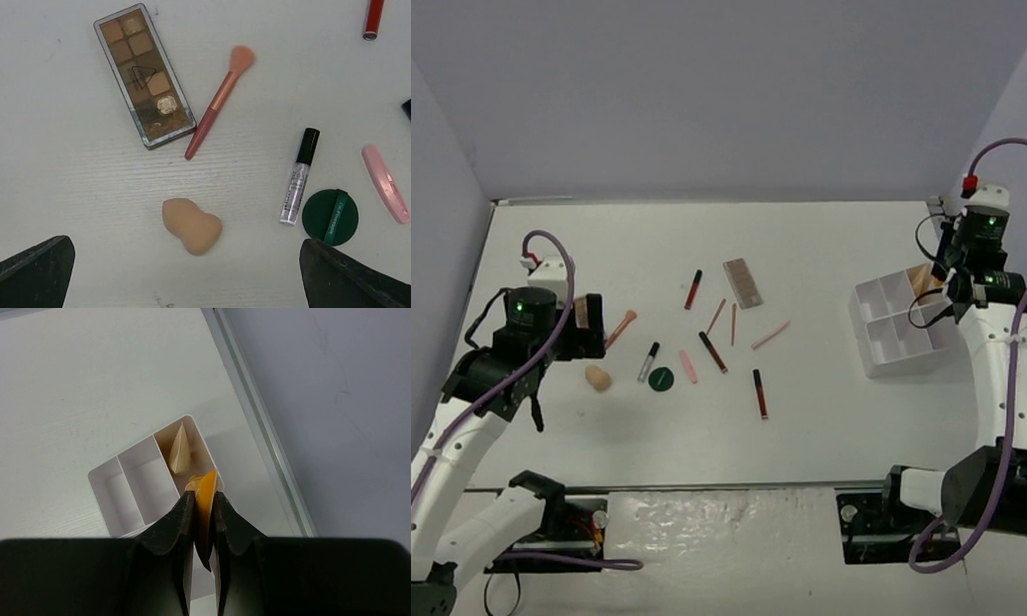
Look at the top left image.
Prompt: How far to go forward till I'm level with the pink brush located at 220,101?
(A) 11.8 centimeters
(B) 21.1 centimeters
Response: B

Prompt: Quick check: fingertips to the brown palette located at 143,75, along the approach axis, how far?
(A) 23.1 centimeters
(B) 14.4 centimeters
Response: A

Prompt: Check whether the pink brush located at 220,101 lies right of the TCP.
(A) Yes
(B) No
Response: A

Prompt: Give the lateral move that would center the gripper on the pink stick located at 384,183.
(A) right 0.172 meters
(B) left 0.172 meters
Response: A

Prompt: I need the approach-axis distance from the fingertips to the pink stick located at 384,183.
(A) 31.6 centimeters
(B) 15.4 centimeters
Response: B

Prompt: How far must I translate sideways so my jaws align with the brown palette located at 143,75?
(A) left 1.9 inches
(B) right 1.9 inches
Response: A

